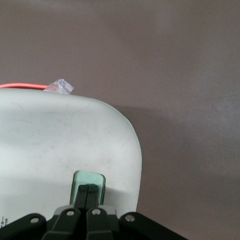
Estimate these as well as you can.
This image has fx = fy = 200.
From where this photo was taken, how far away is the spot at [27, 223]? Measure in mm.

95 mm from the camera.

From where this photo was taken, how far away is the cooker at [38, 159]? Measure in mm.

157 mm from the camera.

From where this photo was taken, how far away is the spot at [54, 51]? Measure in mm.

345 mm from the camera.

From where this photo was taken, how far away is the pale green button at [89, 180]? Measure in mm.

156 mm from the camera.

